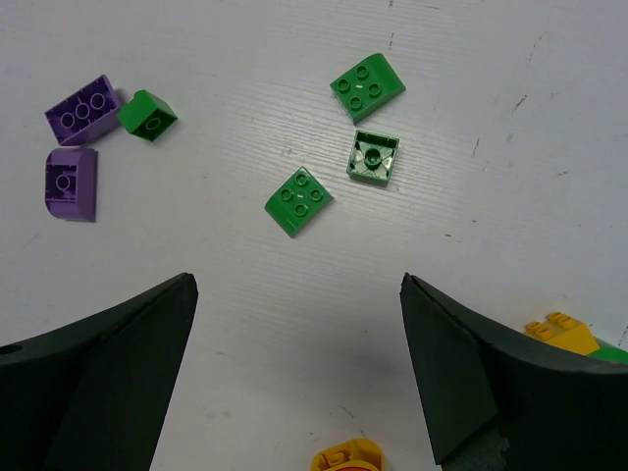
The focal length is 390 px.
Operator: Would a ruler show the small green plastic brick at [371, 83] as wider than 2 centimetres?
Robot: Yes
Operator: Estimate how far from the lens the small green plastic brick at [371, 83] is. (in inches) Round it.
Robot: 11 inches
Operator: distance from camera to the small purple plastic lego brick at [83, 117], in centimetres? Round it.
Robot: 32 centimetres
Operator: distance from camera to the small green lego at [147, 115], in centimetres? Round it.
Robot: 30 centimetres
